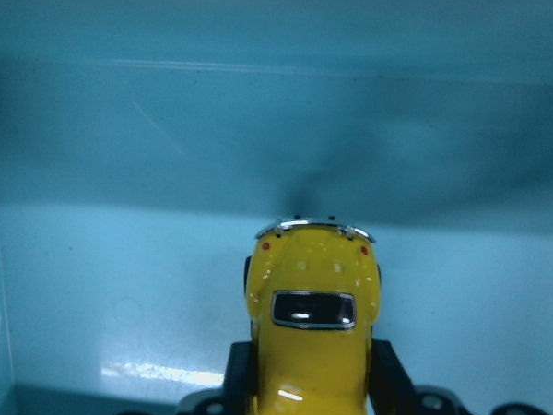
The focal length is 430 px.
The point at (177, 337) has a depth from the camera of 0.203 m.
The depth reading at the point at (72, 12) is 0.133 m.
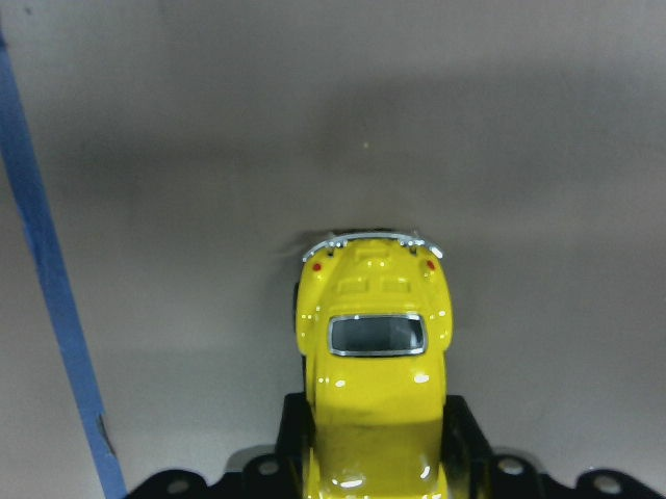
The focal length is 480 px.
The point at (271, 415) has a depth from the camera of 0.181 m.
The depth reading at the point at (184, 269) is 0.157 m.
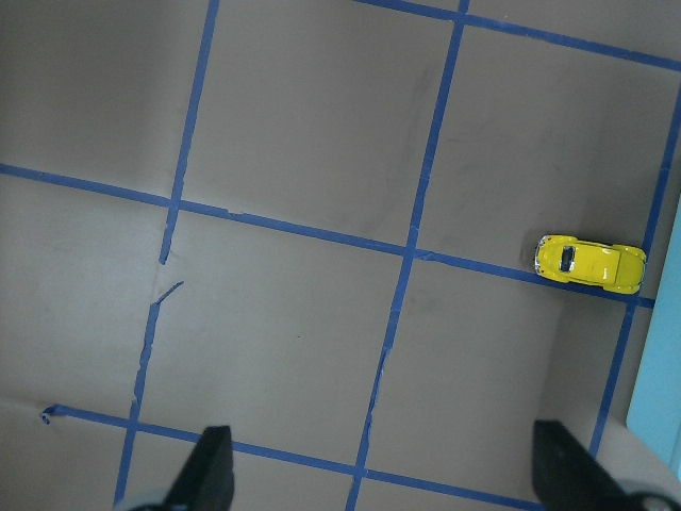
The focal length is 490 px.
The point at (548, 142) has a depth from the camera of 0.504 m.
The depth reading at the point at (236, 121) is 0.501 m.
